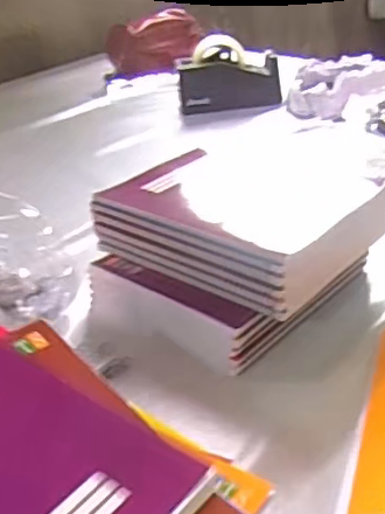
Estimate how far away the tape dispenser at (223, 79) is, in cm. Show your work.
Edges: (177, 73), (279, 73)
Real span ≈ 19.4 cm
Apparent span = 279 - 177 = 102 px
Focal length ≈ 670 px
Distance = focal length · real span / apparent span = 670 · 19.4 / 102 = 127.4 cm
